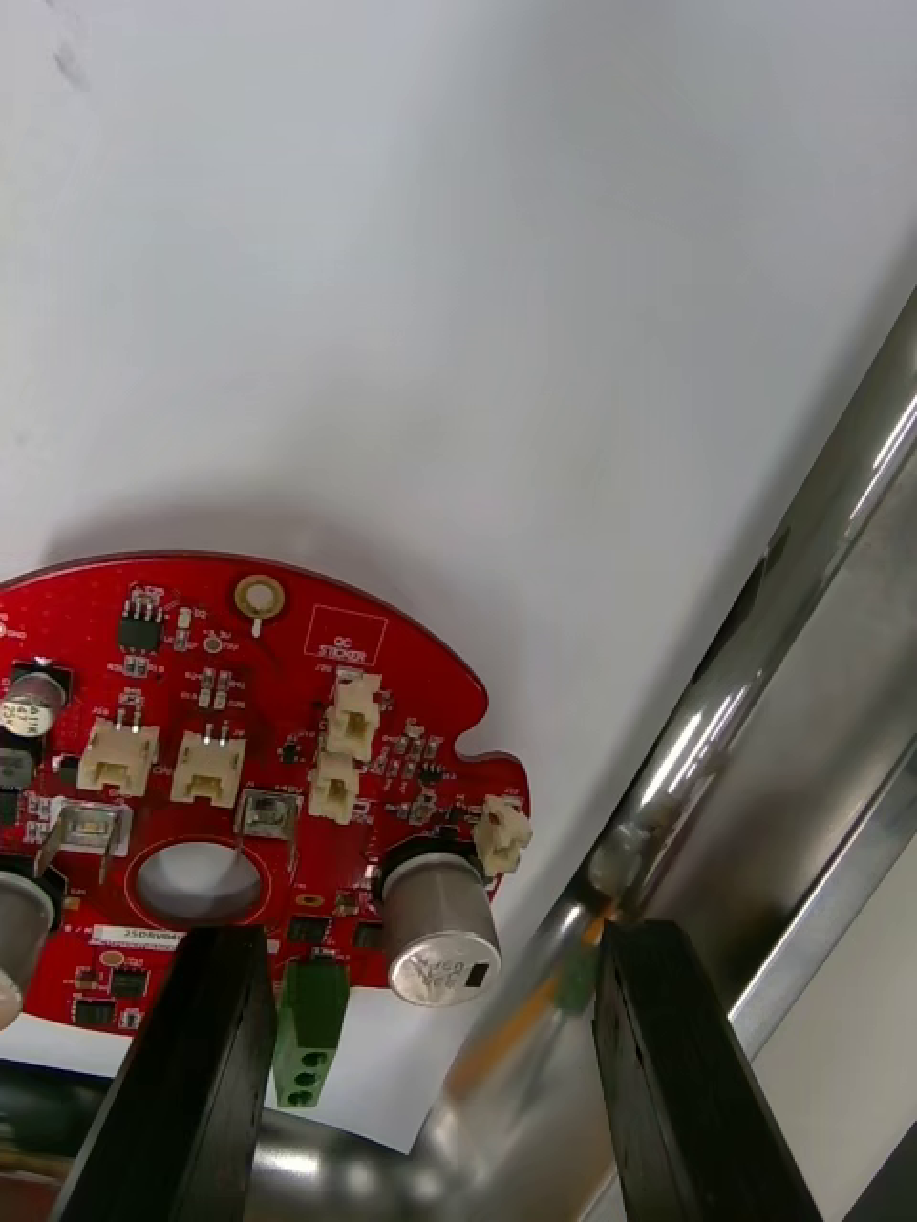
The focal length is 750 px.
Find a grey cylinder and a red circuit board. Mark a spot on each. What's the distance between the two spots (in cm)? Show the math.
Grey cylinder: at (440, 930), depth ~ 10.0 cm
Red circuit board: at (281, 684), depth ~ 9.8 cm
Difference across the image ~ 3.9 cm
Depth difference = 10.0 - 9.8 = 0.2 cm
Distance = sqrt(difference across the image**2 + depth difference**2) = sqrt(3.9**2 + 0.2**2) = 3.9 cm
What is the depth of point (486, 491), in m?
0.109
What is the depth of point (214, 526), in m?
0.103
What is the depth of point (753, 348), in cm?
11.1
